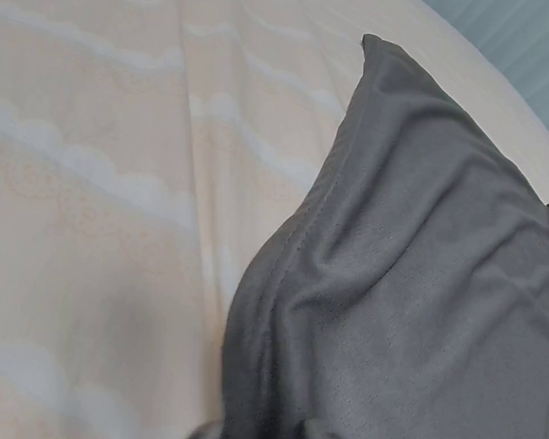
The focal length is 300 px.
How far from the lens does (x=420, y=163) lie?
0.206 meters

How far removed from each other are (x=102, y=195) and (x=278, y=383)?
0.097 metres

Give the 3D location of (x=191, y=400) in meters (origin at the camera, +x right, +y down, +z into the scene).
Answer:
(-0.028, 0.059, 0.084)

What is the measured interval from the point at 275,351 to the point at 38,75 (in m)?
0.173

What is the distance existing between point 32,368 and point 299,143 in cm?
16.3

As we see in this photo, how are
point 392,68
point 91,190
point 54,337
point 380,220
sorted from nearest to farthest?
point 54,337, point 91,190, point 380,220, point 392,68

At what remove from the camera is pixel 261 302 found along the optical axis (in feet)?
0.342

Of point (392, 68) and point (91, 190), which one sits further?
point (392, 68)

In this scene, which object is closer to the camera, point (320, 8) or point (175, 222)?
point (175, 222)

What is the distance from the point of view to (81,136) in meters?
0.114

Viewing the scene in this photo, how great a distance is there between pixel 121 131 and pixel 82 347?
0.093m

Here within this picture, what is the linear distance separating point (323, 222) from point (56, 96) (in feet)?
0.462

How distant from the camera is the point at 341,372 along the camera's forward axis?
0.344 ft

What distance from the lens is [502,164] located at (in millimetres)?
328

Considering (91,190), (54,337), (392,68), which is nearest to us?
(54,337)

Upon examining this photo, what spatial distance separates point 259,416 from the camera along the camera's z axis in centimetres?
8.8

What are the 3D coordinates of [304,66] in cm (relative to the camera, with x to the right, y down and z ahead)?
(2.3, -11.8, 21.9)

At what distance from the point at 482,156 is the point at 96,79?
35.8 centimetres

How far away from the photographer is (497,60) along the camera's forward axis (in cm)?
124.0

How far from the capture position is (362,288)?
4.94 inches

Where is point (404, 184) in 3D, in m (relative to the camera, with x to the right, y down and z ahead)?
(0.081, -0.023, 0.181)

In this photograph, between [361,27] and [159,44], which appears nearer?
[159,44]

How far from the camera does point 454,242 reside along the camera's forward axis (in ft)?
0.610
